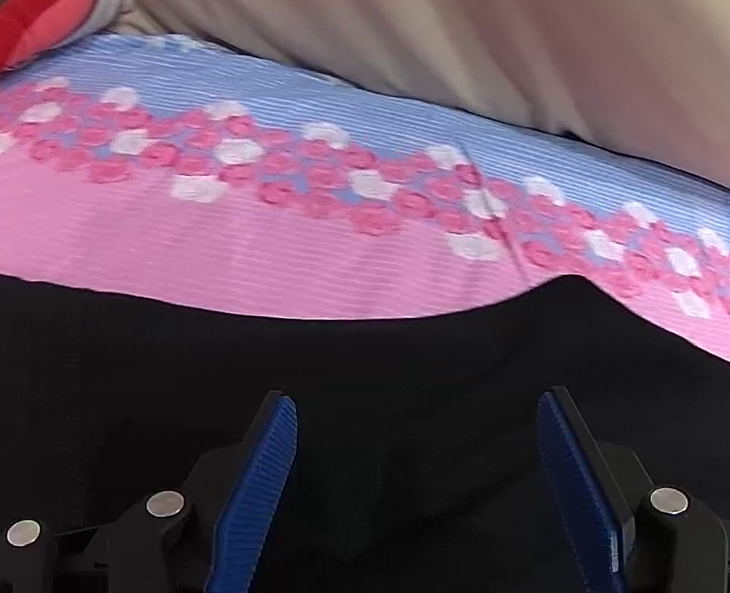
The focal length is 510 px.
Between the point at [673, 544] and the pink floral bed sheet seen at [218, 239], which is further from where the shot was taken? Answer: pink floral bed sheet seen at [218, 239]
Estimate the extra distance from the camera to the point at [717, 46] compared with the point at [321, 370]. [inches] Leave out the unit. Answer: 1.9
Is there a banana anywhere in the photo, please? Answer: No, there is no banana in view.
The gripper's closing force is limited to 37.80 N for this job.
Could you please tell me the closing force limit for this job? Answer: 37.80 N
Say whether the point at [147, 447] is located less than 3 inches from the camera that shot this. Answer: no
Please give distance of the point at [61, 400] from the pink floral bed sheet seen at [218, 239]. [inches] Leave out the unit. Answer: 5.6
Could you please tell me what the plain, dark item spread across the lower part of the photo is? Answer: A black cloth
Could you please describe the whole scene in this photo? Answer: A two-jaw gripper with blue ridged pads points at a plain black cloth in the foreground. Behind the cloth is a pink and blue striped fabric with a band of pink and white flower-like shapes. A pale beige fabric hangs or lies along the top, and part of something red shows in the upper left corner.
